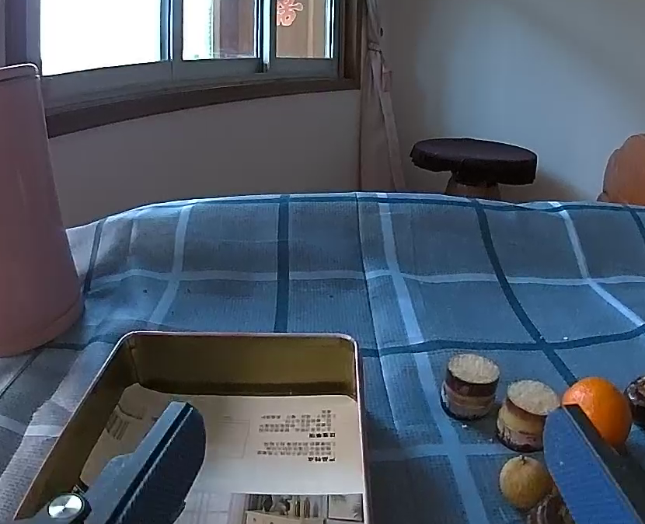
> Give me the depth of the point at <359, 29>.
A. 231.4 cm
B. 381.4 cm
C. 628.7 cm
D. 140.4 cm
A.
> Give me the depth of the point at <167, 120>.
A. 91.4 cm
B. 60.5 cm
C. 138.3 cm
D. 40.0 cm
C.
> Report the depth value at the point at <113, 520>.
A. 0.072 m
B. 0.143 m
A.
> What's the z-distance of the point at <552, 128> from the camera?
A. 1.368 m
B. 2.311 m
B.
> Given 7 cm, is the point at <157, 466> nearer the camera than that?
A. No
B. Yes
A.
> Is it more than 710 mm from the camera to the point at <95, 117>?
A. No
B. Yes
B.
